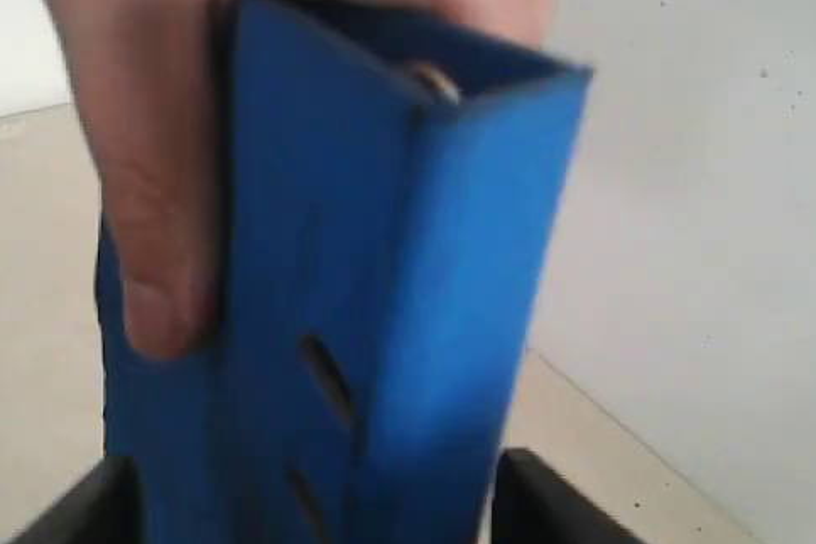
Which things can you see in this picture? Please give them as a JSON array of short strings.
["human hand", "blue box-like object with slots", "dark gripper tips", "beige surface", "pale wall"]
What left/right and up/down correction puts the point at 357,340 dead ahead of the jaws, in cm?
0.2 right, 4.1 up
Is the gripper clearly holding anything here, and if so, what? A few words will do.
Not clearly; a blue object is between its tips
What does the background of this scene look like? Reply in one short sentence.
There is a plain beige surface next to a pale wall with a few dark specks.
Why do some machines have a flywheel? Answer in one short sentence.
A flywheel stores rotational energy and helps keep a machine's speed steady.
